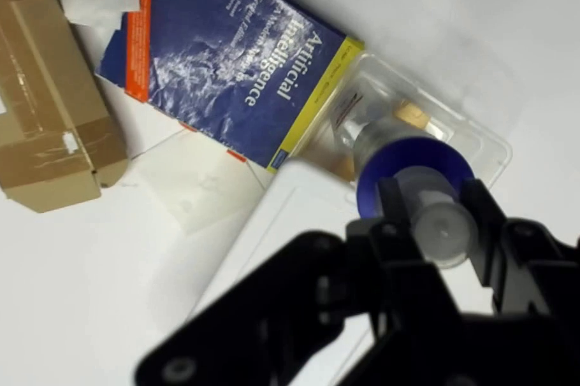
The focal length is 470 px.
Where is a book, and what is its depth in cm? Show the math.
Pixel: (222, 55)
Opposite edges: (140, 3), (317, 113)
Apparent size = √((317 − 140)² + (113 − 3)²) = 208 px
True size ≈ 22.1 cm
Depth = focal length × true size ÷ apparent size = 470 × 22.1 ÷ 208 = 49.9 cm
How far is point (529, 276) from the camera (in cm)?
10.1
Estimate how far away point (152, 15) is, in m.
0.50
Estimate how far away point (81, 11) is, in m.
0.50
